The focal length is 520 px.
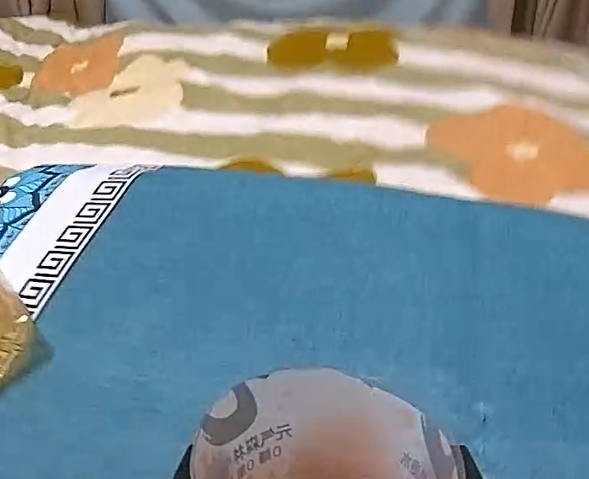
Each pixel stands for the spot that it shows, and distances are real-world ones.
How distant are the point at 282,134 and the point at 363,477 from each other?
2.288ft

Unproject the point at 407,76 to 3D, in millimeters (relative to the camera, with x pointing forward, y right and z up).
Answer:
(885, 197, 299)

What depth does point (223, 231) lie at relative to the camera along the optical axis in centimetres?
30.5

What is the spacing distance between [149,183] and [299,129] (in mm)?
452

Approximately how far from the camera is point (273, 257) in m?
0.28

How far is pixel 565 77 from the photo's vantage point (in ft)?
3.00

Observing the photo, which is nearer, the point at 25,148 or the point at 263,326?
the point at 263,326

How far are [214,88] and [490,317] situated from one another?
759 mm

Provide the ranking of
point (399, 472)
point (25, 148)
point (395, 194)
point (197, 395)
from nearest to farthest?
1. point (399, 472)
2. point (197, 395)
3. point (395, 194)
4. point (25, 148)

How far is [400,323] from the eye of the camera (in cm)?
24.0

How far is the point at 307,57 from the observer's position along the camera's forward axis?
0.96 m

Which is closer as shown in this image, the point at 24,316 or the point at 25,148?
the point at 24,316

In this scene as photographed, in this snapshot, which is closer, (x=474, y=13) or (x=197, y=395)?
(x=197, y=395)

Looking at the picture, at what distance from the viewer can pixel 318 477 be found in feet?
0.32

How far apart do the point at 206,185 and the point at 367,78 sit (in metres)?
0.62

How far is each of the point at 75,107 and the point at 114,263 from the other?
2.548 ft

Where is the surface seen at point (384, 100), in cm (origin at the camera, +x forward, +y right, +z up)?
(82.5, 14.5, 23.2)

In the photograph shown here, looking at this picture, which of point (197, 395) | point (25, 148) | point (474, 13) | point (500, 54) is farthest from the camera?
point (474, 13)

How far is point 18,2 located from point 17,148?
0.76 m

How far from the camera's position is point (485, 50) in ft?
3.21

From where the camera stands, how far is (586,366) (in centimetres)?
21.0

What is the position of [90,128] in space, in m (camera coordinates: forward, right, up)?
(0.851, -0.357, 0.206)

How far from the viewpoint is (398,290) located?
10.11 inches
